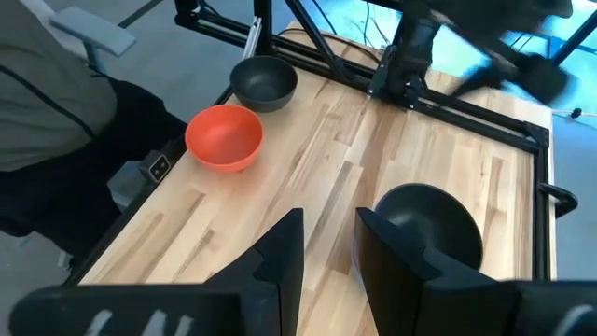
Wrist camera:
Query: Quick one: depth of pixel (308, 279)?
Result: 522 millimetres.
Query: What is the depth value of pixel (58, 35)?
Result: 980 millimetres.
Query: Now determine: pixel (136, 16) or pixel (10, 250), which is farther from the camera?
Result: Pixel (136, 16).
